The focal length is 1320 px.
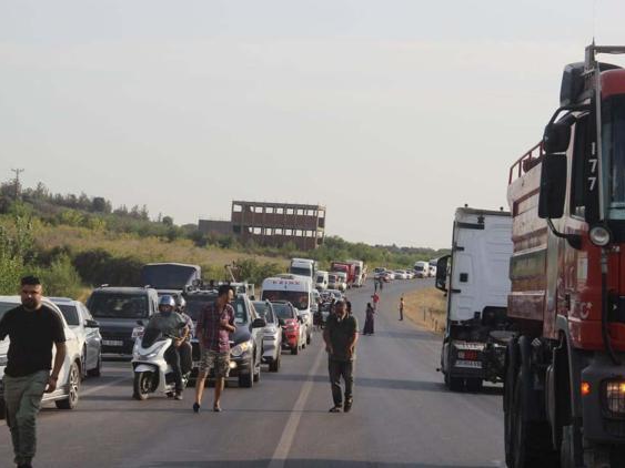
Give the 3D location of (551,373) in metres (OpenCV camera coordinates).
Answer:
(1.88, 1.10, 10.48)

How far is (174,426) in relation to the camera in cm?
1689

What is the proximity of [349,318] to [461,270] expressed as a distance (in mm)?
6154

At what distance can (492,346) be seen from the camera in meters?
16.2

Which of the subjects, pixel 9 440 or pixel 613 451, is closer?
pixel 613 451

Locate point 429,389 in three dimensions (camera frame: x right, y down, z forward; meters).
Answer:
(2.39, 3.20, 27.23)

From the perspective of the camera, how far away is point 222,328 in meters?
19.8

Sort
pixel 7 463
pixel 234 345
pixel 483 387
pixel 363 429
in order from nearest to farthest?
pixel 7 463
pixel 363 429
pixel 234 345
pixel 483 387

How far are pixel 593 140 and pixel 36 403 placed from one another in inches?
200

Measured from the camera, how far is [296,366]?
34566mm

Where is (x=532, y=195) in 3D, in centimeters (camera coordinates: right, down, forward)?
(219, -38, 1328)

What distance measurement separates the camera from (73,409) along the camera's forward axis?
18.8 m

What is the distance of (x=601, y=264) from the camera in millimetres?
8993

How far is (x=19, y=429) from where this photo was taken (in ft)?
36.0

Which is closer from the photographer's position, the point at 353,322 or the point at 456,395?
the point at 353,322

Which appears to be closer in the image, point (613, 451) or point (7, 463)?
point (613, 451)

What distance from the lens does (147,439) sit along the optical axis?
49.6 feet

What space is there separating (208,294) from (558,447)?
57.1ft

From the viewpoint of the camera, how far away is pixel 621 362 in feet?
29.0

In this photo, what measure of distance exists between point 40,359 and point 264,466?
9.46 ft

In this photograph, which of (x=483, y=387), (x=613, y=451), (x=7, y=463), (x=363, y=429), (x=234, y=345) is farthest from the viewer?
(x=483, y=387)

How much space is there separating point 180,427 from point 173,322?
447 centimetres

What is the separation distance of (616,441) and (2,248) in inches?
1740
